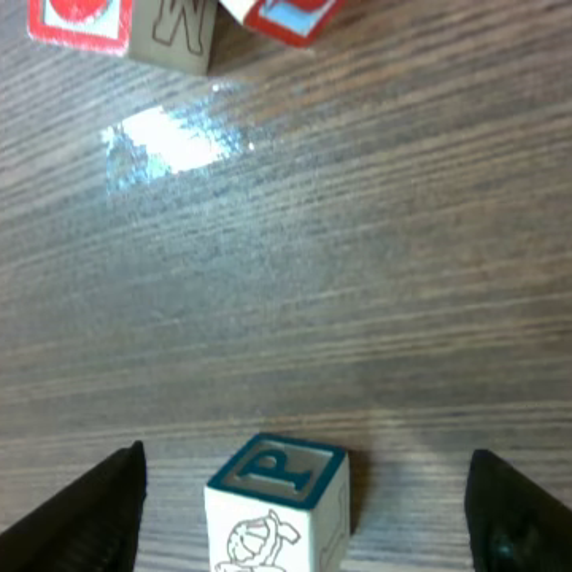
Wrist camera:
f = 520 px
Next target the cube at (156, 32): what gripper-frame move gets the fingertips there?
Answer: left by 1.3 in, then up by 2.9 in, then forward by 2.1 in
